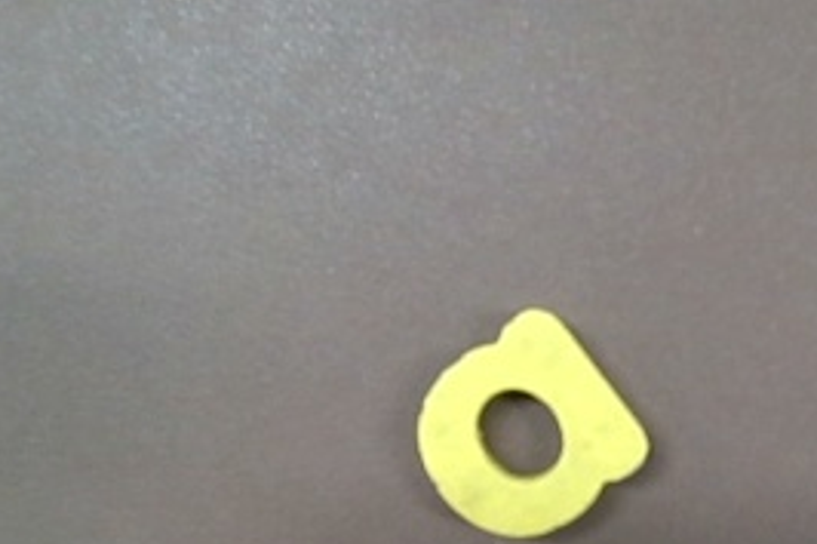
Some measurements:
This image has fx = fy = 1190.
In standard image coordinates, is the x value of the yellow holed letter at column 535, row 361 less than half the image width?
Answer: No
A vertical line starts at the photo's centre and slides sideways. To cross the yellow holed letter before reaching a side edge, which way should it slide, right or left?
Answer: Right
